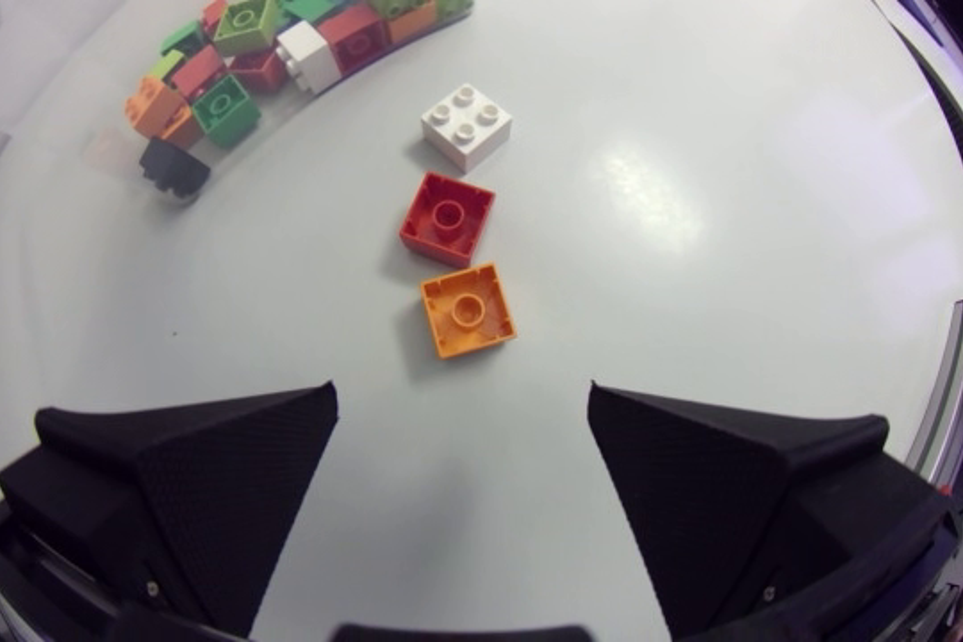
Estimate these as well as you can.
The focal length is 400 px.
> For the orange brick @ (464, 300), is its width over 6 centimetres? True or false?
False.
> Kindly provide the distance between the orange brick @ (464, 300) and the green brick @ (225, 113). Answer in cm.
15.1 centimetres.
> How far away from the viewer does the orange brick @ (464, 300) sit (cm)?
16.2 centimetres.
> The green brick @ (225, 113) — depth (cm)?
16.3 centimetres.
